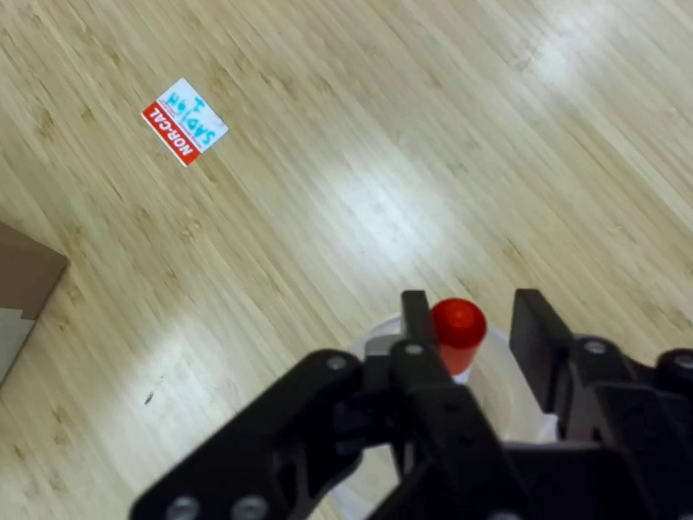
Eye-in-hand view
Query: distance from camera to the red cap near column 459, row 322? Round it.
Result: The camera is 16 centimeters from the red cap near column 459, row 322.
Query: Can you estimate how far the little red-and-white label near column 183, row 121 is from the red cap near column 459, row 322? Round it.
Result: ~26 centimeters
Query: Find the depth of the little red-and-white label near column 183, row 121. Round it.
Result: Depth: 35 centimeters.
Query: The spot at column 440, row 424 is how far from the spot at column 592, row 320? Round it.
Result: 23 centimeters or so.
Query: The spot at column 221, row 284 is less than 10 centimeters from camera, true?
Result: No.
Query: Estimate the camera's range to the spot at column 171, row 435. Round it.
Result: Its depth is about 32 centimeters.
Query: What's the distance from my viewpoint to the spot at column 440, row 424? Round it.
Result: Approximately 9 centimeters.
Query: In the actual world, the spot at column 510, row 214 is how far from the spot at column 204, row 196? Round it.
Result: Around 19 centimeters, point to point.
